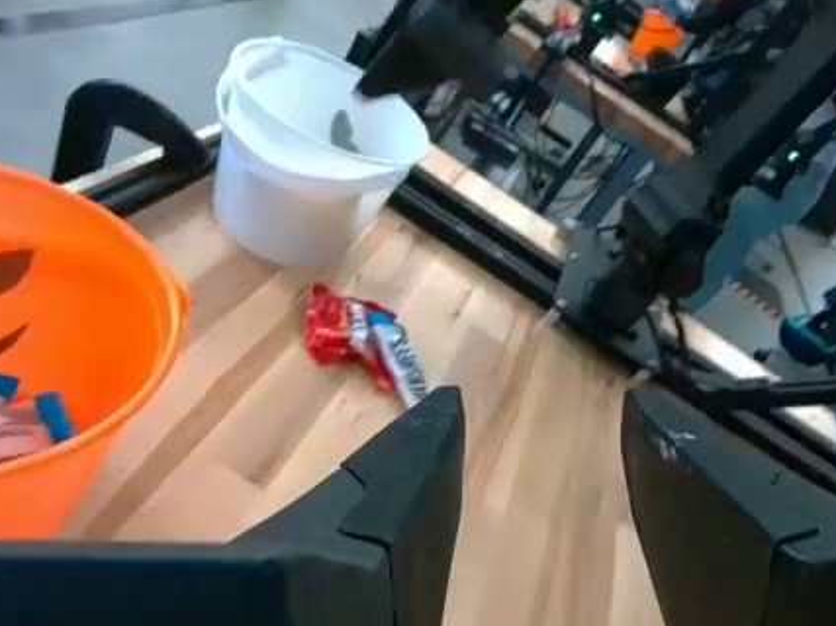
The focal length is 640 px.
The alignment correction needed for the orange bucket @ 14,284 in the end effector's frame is 0.222 metres left and 0.029 metres down.
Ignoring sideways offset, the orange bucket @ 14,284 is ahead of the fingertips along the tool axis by 0.168 metres.
